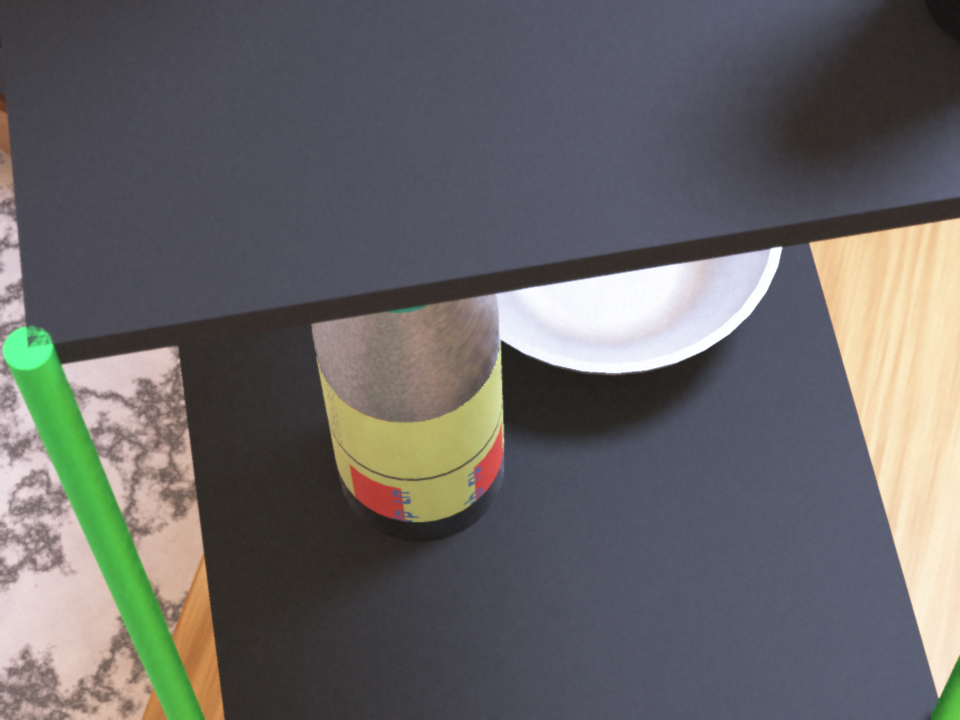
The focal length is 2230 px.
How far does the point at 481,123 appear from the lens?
390mm

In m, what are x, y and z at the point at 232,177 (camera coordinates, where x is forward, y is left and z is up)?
(0.386, 0.043, 0.032)

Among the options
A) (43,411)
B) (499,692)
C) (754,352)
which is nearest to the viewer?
(43,411)

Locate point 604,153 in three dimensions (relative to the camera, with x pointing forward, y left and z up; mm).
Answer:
(387, -22, 36)

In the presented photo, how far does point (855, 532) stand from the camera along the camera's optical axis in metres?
0.67

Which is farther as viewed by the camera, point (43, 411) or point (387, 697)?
point (387, 697)

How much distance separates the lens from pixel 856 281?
1063mm

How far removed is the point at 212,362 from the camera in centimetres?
70.6

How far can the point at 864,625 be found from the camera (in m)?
0.66

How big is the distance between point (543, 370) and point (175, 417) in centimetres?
136.8

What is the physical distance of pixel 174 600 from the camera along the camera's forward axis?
6.403 feet

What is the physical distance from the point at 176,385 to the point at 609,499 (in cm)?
140.8

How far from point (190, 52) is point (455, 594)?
0.30m

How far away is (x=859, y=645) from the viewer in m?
0.66

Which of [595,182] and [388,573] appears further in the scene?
[388,573]

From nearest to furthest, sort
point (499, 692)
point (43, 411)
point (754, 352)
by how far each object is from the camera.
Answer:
point (43, 411), point (499, 692), point (754, 352)

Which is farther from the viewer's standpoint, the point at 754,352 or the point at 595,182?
the point at 754,352

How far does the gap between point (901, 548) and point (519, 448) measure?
1.182 ft

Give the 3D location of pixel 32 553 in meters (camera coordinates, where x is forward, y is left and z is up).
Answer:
(1.976, 0.396, -0.171)

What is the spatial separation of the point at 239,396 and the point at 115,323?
32.8 centimetres

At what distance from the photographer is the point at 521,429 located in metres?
0.69

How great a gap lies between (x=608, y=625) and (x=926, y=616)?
360 mm

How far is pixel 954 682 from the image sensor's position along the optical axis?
611mm
